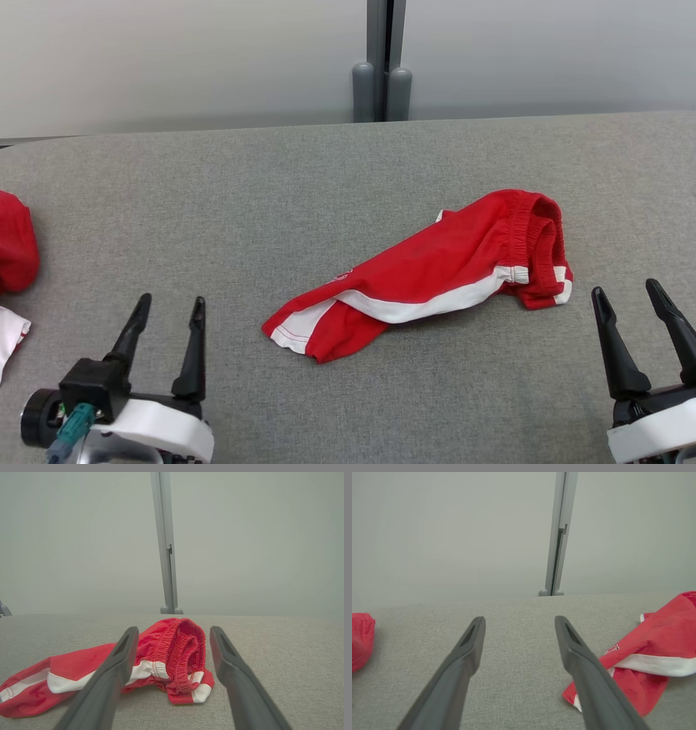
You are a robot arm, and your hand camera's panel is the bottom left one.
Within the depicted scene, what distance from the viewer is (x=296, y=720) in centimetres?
19.8

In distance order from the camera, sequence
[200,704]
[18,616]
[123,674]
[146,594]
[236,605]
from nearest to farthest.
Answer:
[123,674]
[200,704]
[18,616]
[236,605]
[146,594]

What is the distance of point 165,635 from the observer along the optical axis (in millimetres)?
247

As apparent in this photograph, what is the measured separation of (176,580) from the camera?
733 millimetres

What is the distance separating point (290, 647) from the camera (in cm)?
31.7

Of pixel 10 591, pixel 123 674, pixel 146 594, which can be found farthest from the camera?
pixel 10 591

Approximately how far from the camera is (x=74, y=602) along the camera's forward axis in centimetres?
89.6

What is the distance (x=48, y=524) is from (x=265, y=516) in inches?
32.49

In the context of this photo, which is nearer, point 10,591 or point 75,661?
point 75,661

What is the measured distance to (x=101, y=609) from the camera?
2.897 feet

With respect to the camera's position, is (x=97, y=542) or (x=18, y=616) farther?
(x=97, y=542)

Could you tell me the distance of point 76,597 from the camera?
2.886 ft

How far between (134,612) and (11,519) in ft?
2.169

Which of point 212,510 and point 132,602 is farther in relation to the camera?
point 132,602

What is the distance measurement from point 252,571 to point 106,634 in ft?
1.795

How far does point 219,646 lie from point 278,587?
686 mm

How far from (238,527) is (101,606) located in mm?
692

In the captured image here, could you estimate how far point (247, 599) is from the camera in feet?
2.305

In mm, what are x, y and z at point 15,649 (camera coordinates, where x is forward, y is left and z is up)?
(366, 341, -106)

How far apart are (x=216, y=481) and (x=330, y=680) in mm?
587

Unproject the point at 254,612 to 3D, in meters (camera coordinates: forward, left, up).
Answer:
(0.710, -0.332, -0.046)

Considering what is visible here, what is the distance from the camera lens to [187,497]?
60.1 cm

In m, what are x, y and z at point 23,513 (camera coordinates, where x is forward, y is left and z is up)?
(0.740, 0.619, 0.366)
